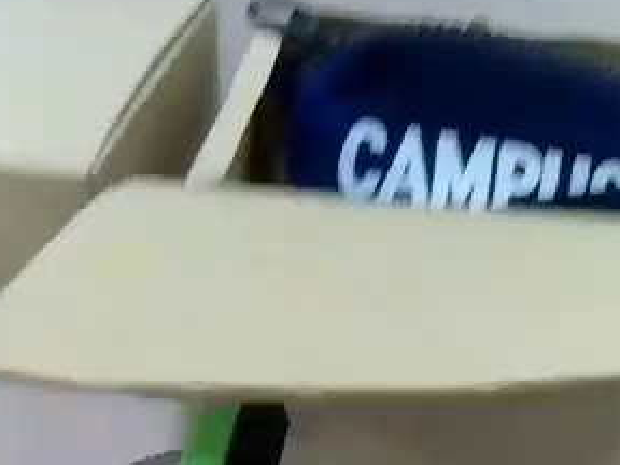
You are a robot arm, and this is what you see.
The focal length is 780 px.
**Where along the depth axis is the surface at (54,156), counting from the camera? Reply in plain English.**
The camera sees the surface at (54,156) at a depth of 30.4 centimeters.

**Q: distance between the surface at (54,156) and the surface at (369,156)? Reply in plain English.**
Between the surface at (54,156) and the surface at (369,156), the distance is 15.0 centimeters.

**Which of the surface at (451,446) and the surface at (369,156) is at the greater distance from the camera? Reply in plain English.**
Ranking the surface at (451,446) and the surface at (369,156) by depth, the farther comes out as the surface at (369,156).

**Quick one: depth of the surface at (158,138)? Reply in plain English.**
The surface at (158,138) has a depth from the camera of 38.1 centimeters.

